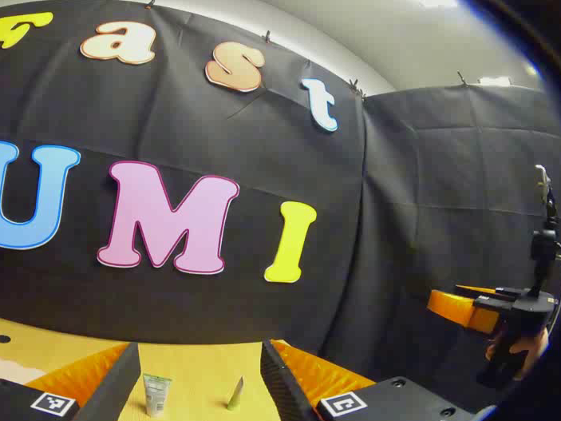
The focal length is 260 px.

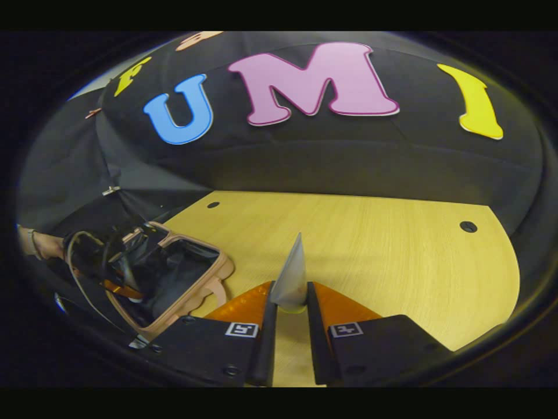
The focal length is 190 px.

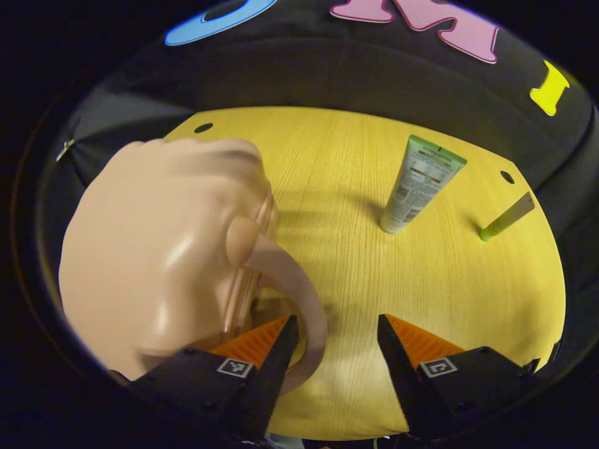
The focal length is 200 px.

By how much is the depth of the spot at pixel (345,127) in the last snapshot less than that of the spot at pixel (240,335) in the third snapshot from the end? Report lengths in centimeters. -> 40.1 cm
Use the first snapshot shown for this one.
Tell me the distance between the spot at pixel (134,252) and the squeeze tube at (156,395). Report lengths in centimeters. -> 43.7 cm
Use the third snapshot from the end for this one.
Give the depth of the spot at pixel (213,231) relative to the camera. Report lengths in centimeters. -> 72.7 cm
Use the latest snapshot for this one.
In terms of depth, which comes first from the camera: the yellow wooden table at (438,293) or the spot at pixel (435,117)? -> The yellow wooden table at (438,293)
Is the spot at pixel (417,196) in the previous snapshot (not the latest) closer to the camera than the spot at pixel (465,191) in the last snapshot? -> No
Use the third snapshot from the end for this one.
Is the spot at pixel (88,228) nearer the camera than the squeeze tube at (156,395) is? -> No
